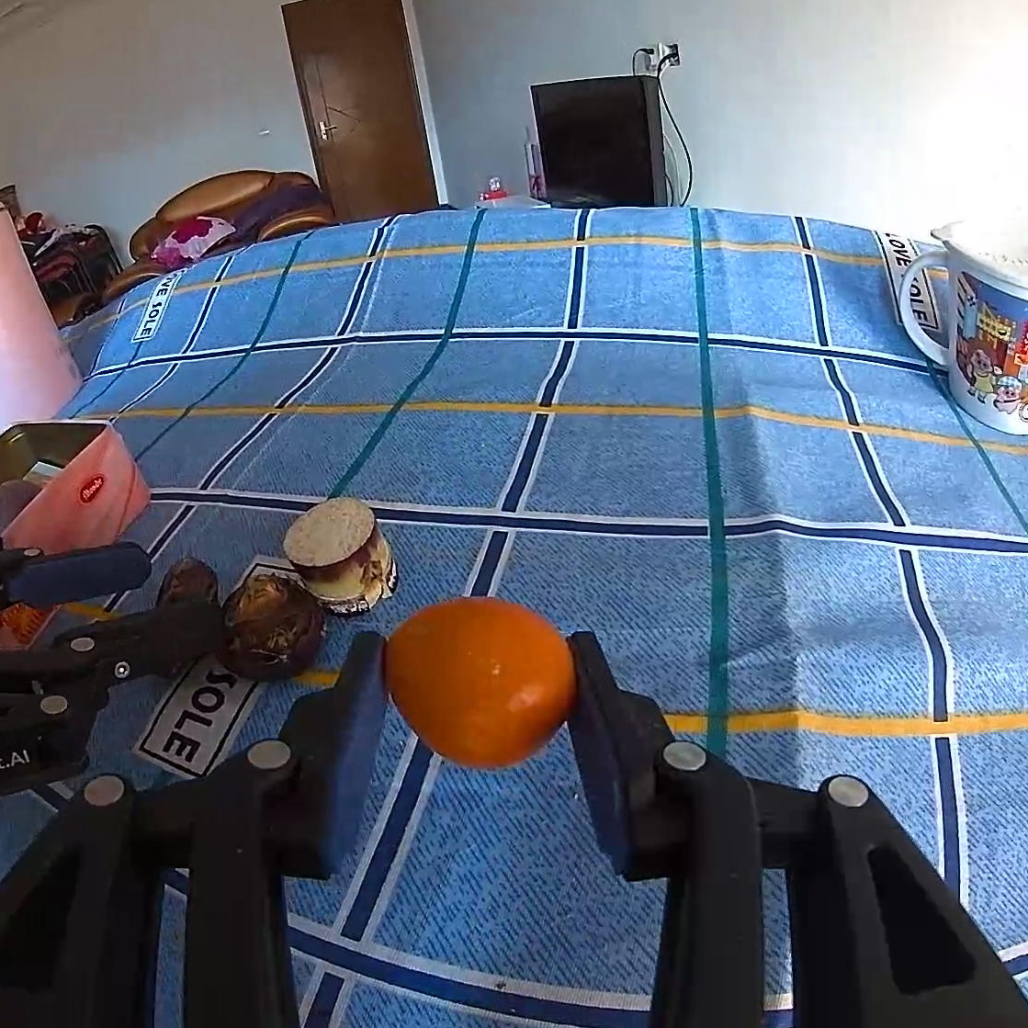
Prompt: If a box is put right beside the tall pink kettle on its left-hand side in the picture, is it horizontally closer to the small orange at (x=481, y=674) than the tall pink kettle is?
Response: No

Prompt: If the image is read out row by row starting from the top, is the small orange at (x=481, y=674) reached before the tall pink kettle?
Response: No

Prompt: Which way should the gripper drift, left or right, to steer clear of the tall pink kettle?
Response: Right

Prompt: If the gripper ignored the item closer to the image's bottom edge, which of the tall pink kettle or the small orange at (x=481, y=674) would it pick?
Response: The tall pink kettle

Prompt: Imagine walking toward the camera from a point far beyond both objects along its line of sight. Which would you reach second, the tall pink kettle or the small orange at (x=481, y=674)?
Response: The small orange

